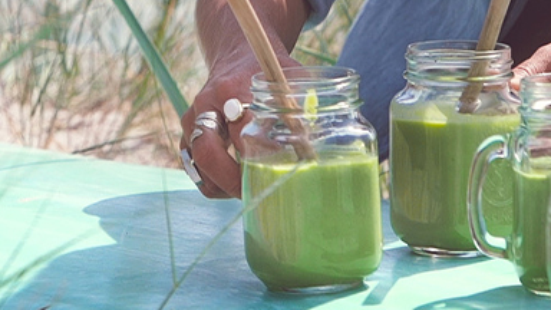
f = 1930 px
Along the viewing direction, how far away is the mason jar mug at (310, 182)? A rough figure will do.
about 1093 mm
what depth is point (208, 109) at
A rough figure will do.
about 1233 mm
Work out how far point (55, 178) is from the camera's viewpoint. A rough figure will do.
about 1440 mm
What's the range from the camera to point (322, 109)? A rough figure will do.
about 1110 mm
